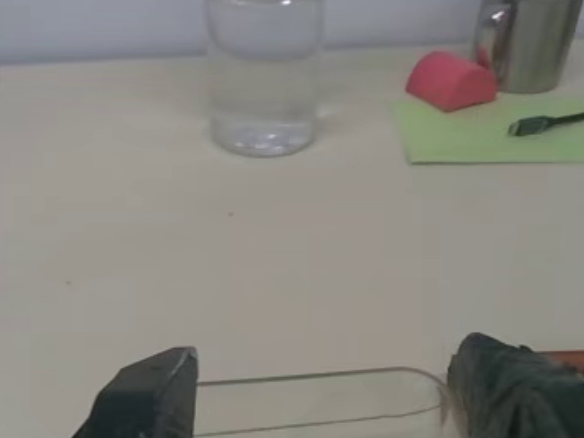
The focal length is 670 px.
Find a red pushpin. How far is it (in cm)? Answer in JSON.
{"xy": [443, 79], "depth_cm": 46.7}
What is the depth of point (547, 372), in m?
0.081
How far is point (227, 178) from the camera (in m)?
0.383
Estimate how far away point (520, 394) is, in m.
0.078
